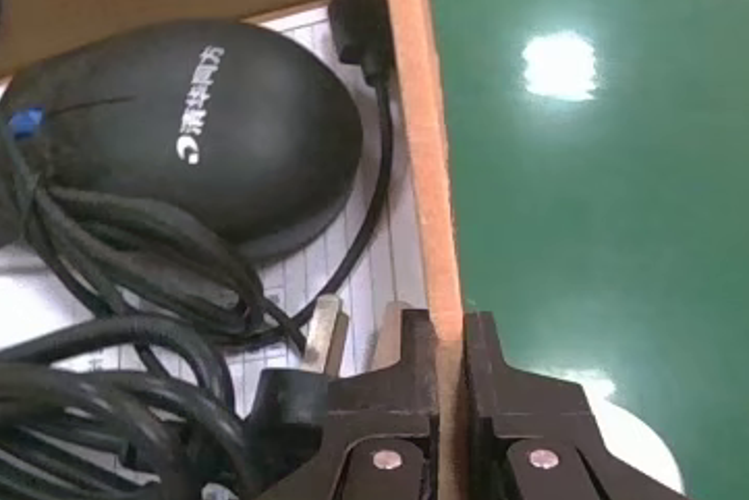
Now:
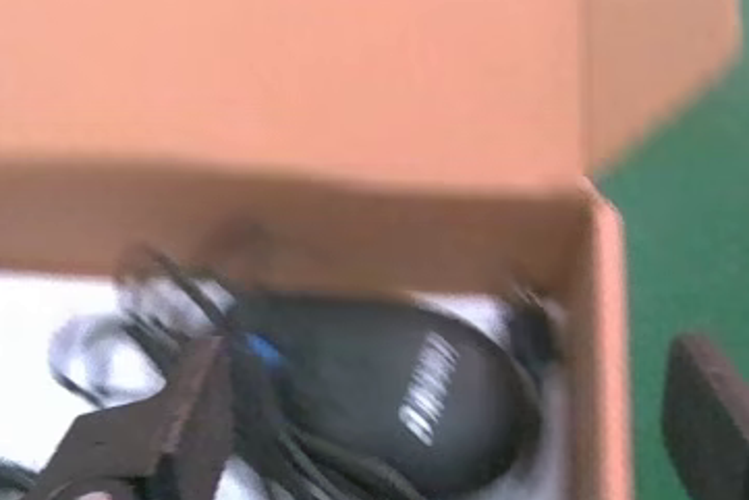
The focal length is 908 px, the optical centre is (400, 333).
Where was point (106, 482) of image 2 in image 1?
on the gripper
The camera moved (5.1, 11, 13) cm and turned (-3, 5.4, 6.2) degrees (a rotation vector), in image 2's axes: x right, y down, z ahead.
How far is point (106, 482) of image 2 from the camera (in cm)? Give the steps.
Match in image 1: it moves with the camera, so can't triangulate
Estimated depth ≈ 11.0 cm
